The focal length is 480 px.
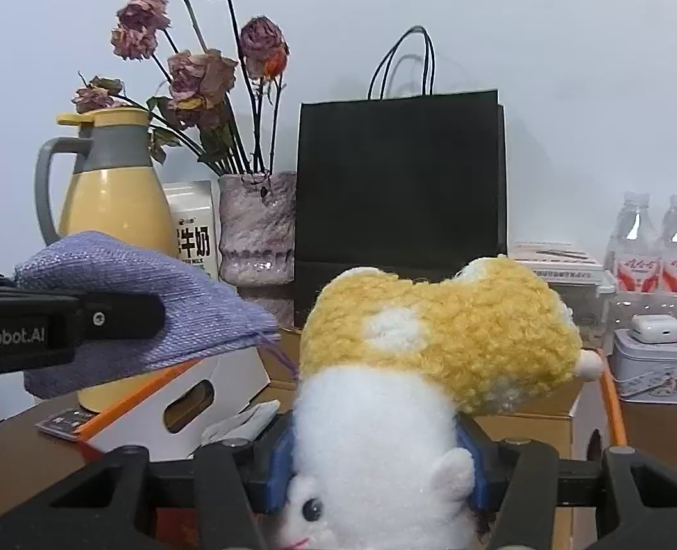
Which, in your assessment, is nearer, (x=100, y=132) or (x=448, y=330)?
(x=448, y=330)

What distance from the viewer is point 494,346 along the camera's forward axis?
134 mm

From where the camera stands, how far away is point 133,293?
0.15 m

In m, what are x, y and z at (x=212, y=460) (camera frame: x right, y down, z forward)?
(-0.025, 0.036, 0.087)

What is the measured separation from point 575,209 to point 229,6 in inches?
23.97

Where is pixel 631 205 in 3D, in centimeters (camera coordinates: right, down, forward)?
(34.9, -8.9, 49.4)

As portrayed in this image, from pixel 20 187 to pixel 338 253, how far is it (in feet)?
3.15

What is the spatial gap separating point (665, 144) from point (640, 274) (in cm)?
17.4

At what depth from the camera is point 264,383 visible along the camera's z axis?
46.5 centimetres

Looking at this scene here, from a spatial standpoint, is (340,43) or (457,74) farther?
(340,43)

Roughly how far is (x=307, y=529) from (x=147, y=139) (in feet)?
1.54

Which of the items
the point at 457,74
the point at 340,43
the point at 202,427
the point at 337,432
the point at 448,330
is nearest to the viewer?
the point at 337,432

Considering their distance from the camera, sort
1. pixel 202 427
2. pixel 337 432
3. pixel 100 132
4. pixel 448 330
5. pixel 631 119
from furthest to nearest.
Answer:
pixel 631 119 > pixel 100 132 > pixel 202 427 > pixel 448 330 > pixel 337 432

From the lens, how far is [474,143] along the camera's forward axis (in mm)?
479

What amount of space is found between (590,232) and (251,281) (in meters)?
0.44

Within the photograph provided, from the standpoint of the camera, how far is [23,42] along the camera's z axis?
3.060 ft

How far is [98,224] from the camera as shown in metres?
0.42

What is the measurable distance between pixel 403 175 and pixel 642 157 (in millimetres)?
307

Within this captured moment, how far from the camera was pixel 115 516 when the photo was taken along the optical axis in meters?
0.06

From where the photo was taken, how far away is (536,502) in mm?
66

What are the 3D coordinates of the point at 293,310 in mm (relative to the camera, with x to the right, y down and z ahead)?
(-61, 47, 634)

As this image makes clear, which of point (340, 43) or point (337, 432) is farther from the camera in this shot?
point (340, 43)

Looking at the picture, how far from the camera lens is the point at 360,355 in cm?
13.4
